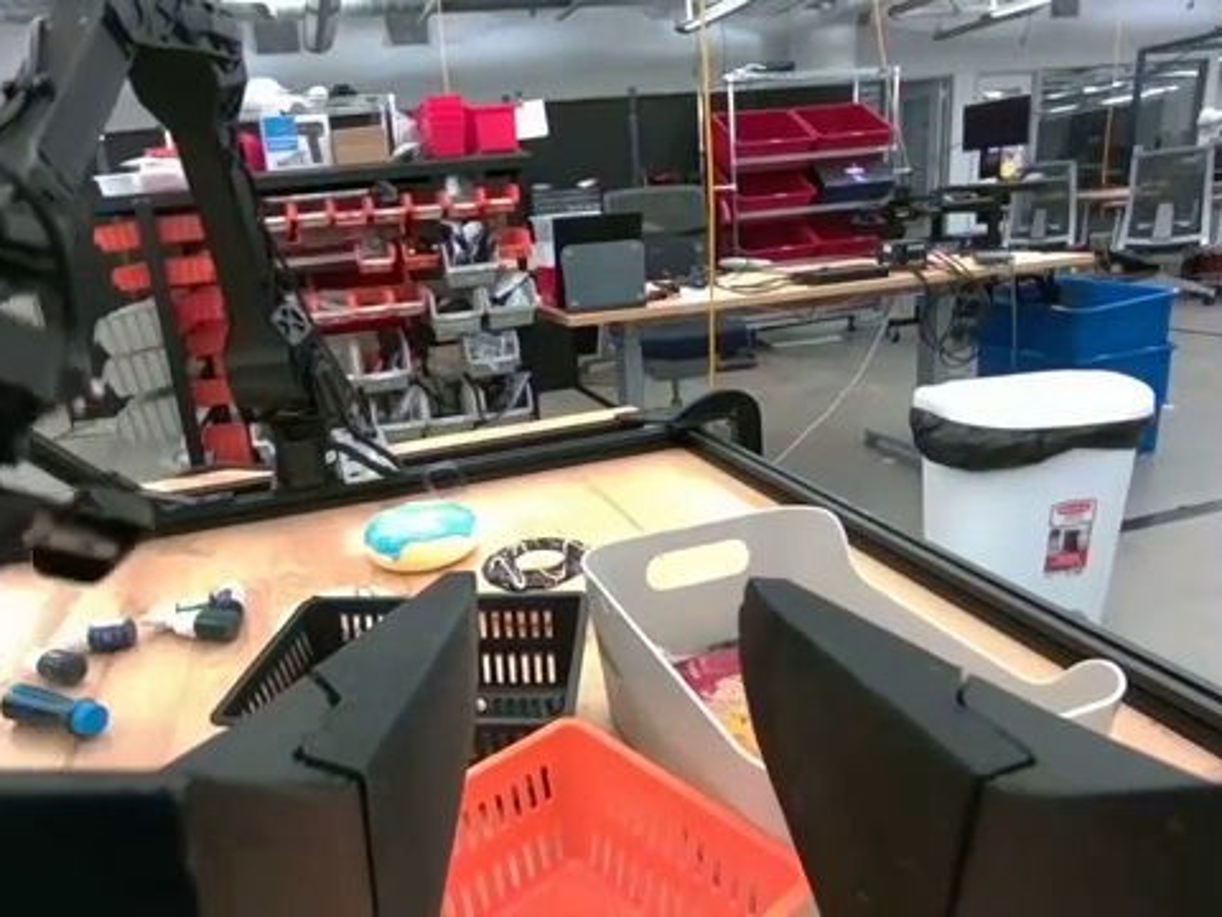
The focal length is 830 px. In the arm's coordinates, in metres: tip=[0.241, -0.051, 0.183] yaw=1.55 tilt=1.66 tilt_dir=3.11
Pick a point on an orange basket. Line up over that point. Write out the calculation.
Orange basket: pixel (591, 839)
Going straight down, the gripper lands: below the picture
Gap right in the picture ≈ -0.003 m
Gap up in the picture ≈ 0.149 m
Picture right, in the arm's axes = (cos(yaw), sin(yaw)) = (cos(1.55), sin(1.55)) = (0.021, 1.000)
Picture up, in the arm's axes = (-sin(yaw), cos(yaw)) = (-1.000, 0.021)
Move = gap right * picture right + gap up * picture up = -0.003 * (0.021, 1.000) + 0.149 * (-1.000, 0.021) = (-0.149, 0.000) m
New position = tip + move = (0.241, -0.051) + (-0.149, 0.000) = (0.092, -0.051) m
Distance to move = sqrt((-0.149)^2 + 0.000^2) = 0.149 m
Already lined up (within 0.02 m)? 0.149 >= 0.02, so no
